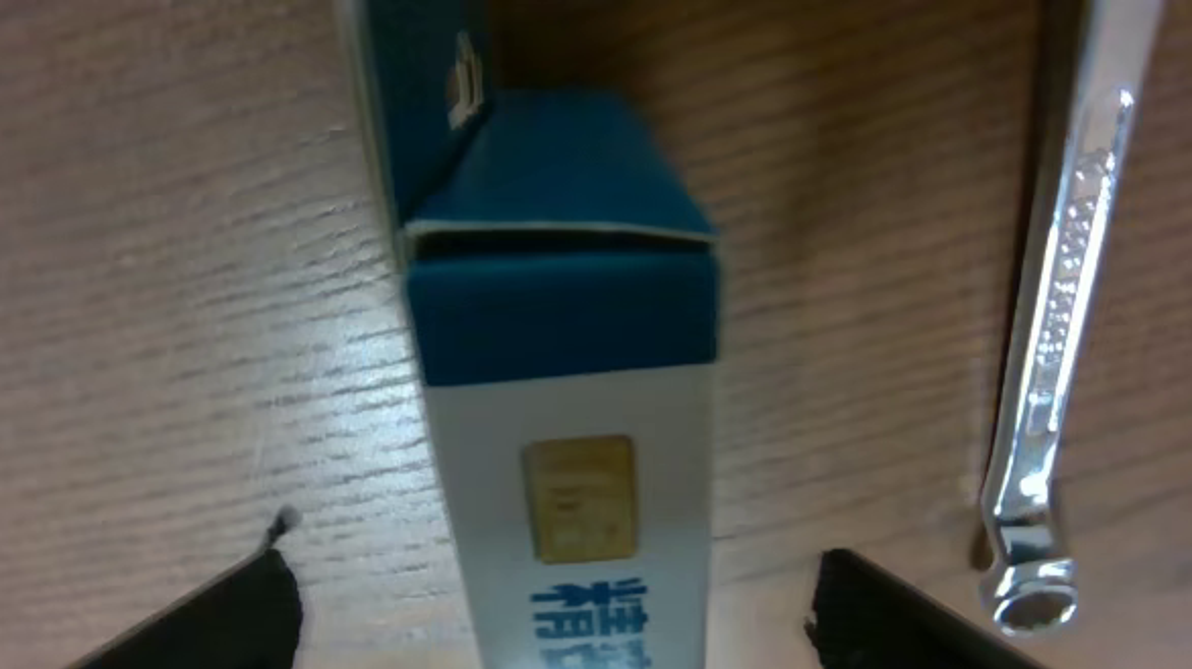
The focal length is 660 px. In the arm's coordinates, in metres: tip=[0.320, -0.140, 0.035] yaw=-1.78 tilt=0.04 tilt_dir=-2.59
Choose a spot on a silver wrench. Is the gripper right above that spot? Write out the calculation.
Silver wrench: at (1056, 348)
Going straight down, the gripper lands at: (546, 429)
Error right in the image ≈ 0.093 m
Error up in the image ≈ 0.023 m
Image right, in the arm's axes = (cos(yaw), sin(yaw)) = (cos(-1.78), sin(-1.78)) = (-0.208, -0.978)
Image up, in the arm's axes = (-sin(yaw), cos(yaw)) = (0.978, -0.208)
Move = error right × image right + error up × image up = 0.093 × (-0.208, -0.978) + 0.023 × (0.978, -0.208) = (0.003, -0.096) m
New position = tip + move = (0.320, -0.140) + (0.003, -0.096) = (0.323, -0.236) m
Length of the move = √(0.003² + (-0.096)²) = 0.096 m
Lined up (within 0.02 m)? 0.096 ≥ 0.02, so no
